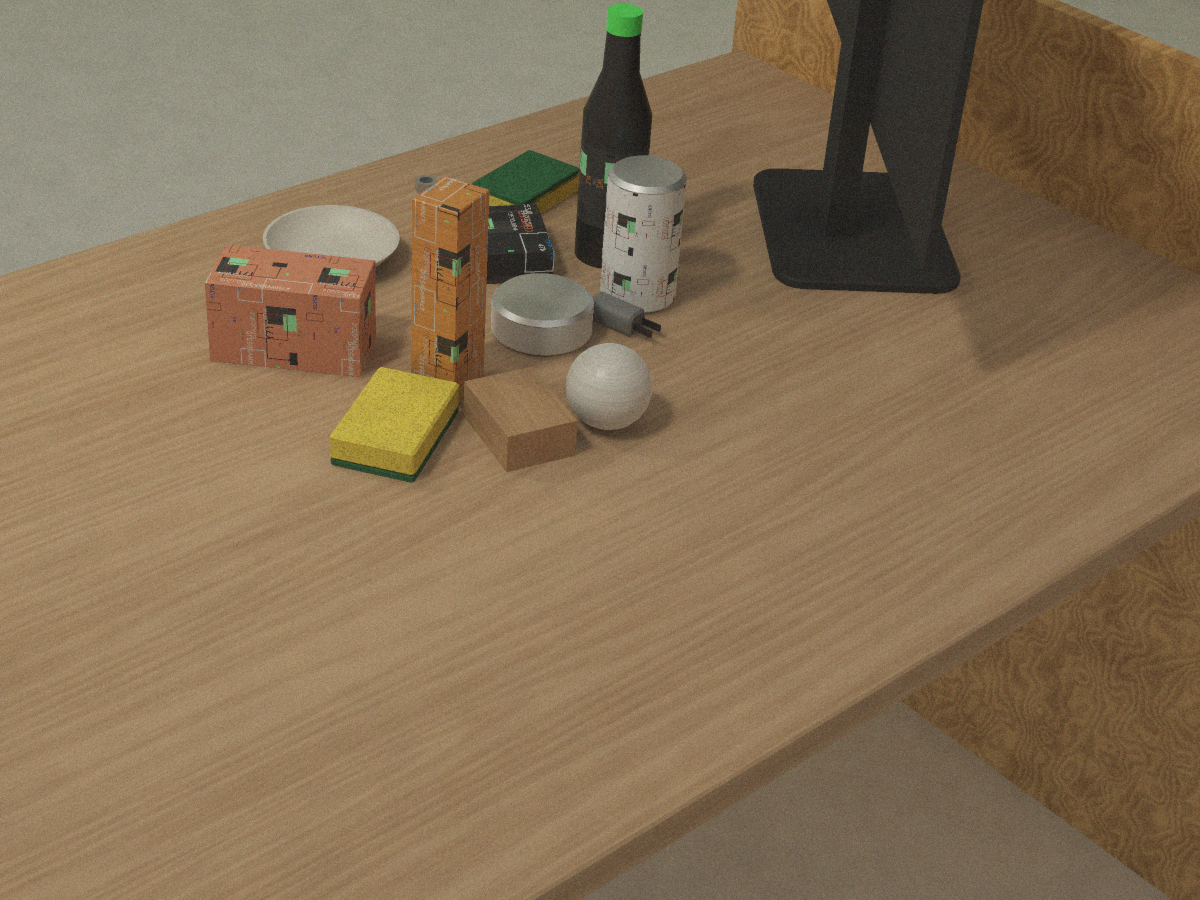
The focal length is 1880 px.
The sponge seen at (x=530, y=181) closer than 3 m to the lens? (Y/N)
Y.
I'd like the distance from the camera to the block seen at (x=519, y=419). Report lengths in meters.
Around 1.42 m.
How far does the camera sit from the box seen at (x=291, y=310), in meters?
Around 1.48 m.
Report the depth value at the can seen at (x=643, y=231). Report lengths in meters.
Around 1.57 m.
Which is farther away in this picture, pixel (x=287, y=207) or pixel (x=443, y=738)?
Pixel (x=287, y=207).
